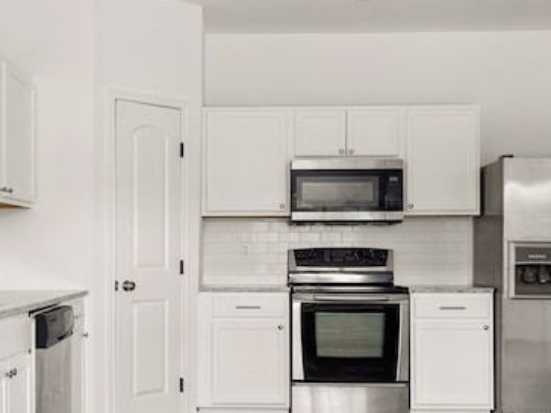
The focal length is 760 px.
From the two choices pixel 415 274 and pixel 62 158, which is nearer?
pixel 62 158

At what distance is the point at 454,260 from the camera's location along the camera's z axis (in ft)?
18.3

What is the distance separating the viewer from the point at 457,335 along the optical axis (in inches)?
195

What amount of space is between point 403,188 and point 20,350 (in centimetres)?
291

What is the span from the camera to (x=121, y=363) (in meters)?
4.48

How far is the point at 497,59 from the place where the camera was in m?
5.77

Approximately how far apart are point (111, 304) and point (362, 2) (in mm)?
2532

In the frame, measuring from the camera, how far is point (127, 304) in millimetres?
4538

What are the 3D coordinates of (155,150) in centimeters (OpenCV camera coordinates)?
(-76, -35, 476)

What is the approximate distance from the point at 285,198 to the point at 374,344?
114 centimetres

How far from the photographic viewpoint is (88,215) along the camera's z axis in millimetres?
4430

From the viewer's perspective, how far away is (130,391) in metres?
4.51

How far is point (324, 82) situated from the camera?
18.7 ft

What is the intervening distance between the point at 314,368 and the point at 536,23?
9.59 ft

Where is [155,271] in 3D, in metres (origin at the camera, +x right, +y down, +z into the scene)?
(-0.76, 0.41, 4.71)

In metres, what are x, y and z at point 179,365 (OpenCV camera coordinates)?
(-0.62, 1.02, 4.81)

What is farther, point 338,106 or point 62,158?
point 338,106

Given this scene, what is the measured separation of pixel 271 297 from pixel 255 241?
0.68m

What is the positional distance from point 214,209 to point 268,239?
21.7 inches

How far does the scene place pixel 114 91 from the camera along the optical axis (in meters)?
4.56
